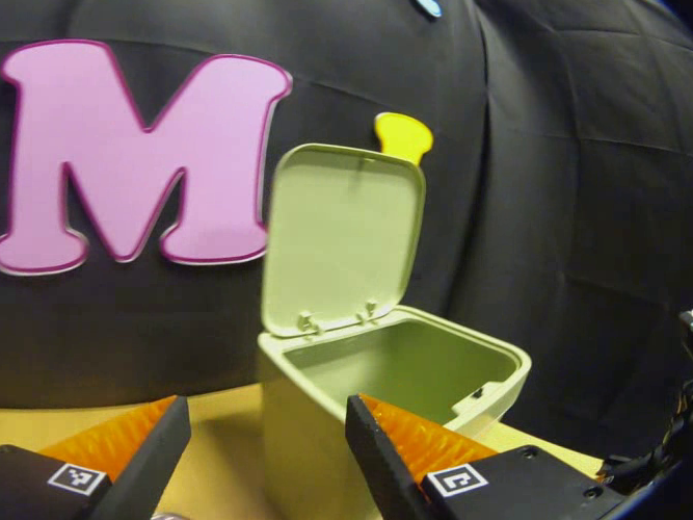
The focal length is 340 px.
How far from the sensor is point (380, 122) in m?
0.45

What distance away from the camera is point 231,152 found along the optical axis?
0.36m

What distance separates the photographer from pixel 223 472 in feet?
1.18

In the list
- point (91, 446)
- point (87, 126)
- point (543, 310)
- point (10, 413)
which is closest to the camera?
point (91, 446)

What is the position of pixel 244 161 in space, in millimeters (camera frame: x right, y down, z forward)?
(-120, -137, 375)

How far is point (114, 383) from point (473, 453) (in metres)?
0.50

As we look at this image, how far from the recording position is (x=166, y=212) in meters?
0.34

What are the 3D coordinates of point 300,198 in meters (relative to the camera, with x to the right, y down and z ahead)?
(-0.036, -0.058, 0.266)

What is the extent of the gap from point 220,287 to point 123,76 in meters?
0.33

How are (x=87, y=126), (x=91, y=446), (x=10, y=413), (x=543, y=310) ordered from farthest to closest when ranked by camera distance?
1. (x=543, y=310)
2. (x=10, y=413)
3. (x=87, y=126)
4. (x=91, y=446)

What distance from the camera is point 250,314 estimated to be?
456mm

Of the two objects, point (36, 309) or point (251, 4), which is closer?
point (36, 309)

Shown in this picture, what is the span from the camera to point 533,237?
636 mm

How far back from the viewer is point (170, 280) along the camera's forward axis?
0.37 m

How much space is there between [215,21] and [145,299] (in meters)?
0.42

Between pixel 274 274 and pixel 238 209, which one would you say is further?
pixel 238 209

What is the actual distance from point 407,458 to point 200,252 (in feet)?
1.17

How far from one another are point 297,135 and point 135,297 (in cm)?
31.6

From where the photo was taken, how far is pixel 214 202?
0.37m

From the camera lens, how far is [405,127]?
474 mm

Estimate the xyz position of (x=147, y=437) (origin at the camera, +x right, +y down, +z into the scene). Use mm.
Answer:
(-70, 79, 93)

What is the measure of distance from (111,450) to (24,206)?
0.33 m

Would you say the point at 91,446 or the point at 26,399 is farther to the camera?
the point at 26,399
